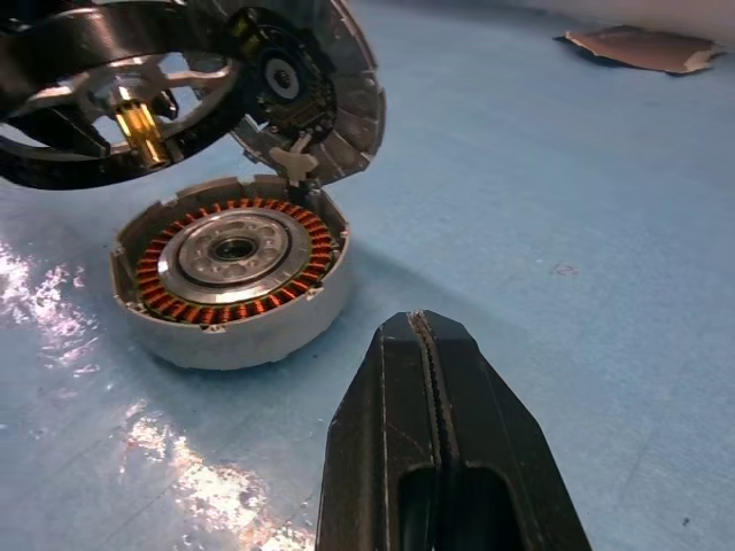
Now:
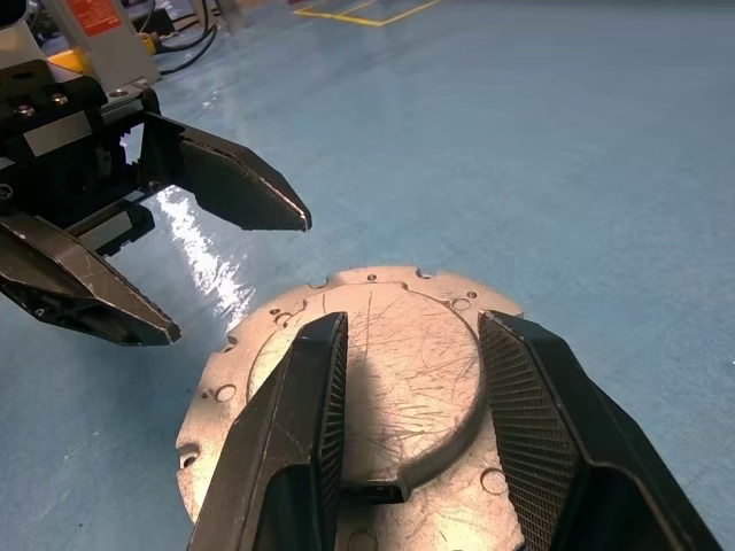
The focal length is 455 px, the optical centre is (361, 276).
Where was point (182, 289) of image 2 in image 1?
[36, 209]
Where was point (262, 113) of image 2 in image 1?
hidden
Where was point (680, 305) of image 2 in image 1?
[418, 192]
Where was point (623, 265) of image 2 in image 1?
[388, 173]
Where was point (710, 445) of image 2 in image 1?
[425, 254]
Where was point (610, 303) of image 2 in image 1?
[380, 193]
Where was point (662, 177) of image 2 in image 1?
[415, 124]
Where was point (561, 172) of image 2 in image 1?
hidden
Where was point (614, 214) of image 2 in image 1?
[386, 145]
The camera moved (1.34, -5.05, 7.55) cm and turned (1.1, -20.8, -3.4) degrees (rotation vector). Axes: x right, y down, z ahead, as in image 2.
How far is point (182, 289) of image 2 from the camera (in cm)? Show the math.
In image 1: (36, 209)
Lens distortion: small
Without the rotation = (36, 209) rotated by (-1.1, 20.8, 3.4) degrees = (245, 216)
Shift in y = 216 − 289 = -73 px
Pixels from centre = 216 − 276 = -60 px
Depth = (focal length × move down − pixels from centre × move ahead) ÷ shift = (455 × (-5.05) − (-60) × 7.55) ÷ (-73) = (-2297.75 − (-453)) ÷ (-73) = -1844.75 ÷ (-73) = 25.3 cm
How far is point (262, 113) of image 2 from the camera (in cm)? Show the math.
In image 1: hidden, so can't triangulate
Estimated depth ≈ 43.4 cm
